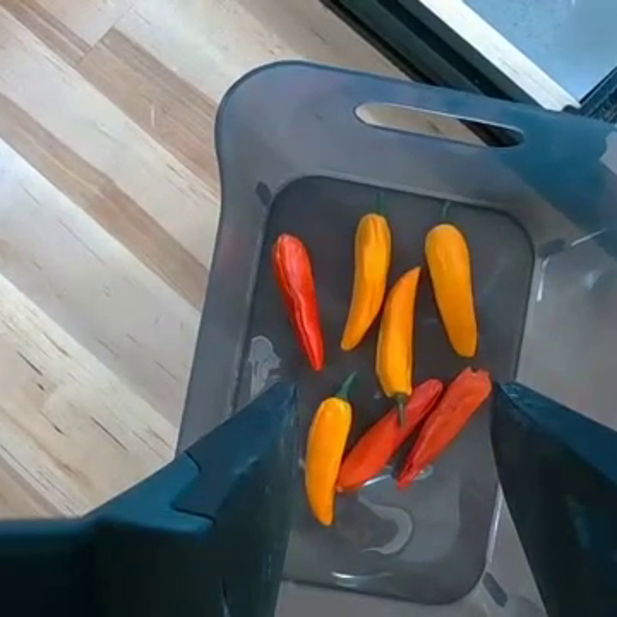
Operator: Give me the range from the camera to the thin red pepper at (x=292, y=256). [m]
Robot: 0.23 m
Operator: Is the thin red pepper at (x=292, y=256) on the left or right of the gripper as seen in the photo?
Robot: Left
